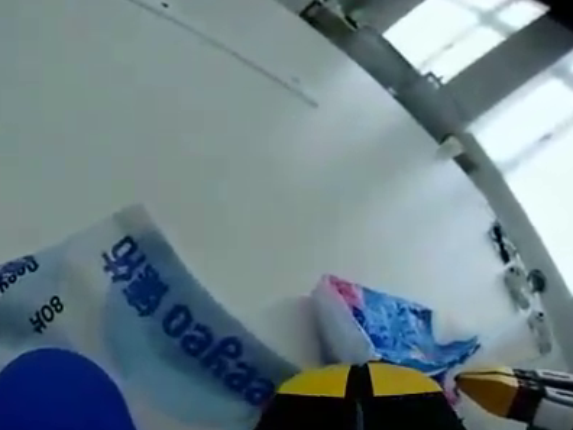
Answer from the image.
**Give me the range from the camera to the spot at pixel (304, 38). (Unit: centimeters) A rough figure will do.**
It's about 62 centimeters away.

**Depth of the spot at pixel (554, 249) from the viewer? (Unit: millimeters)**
I'd estimate 1472 millimeters.

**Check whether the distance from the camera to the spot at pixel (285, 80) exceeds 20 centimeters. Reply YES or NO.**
YES.

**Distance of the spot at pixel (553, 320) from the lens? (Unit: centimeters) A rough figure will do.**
Somewhere near 134 centimeters.

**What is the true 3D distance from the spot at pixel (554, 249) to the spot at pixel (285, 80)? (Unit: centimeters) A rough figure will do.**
Roughly 215 centimeters.

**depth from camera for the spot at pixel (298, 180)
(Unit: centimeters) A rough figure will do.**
Roughly 24 centimeters.

